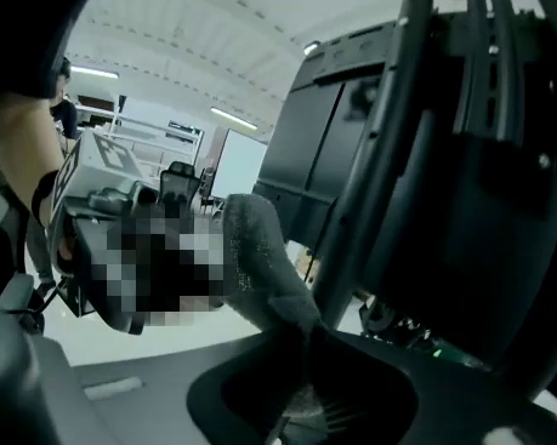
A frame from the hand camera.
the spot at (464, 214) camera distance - 15 centimeters
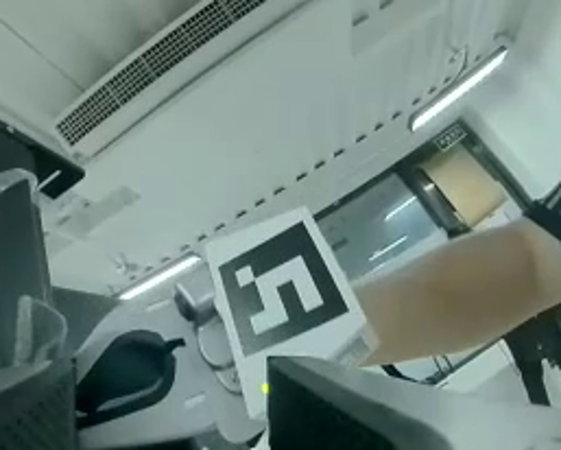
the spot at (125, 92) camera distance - 118 centimeters
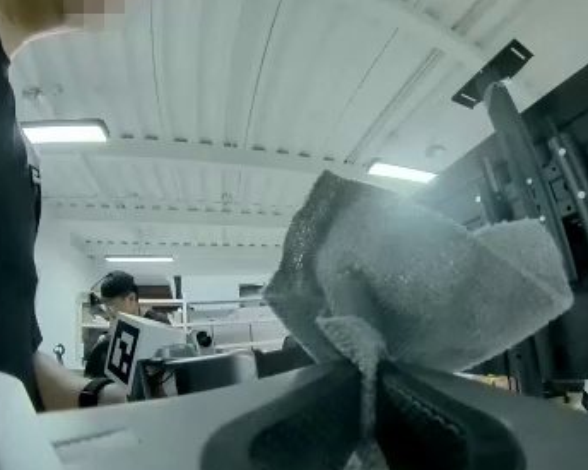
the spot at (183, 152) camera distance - 238 centimeters
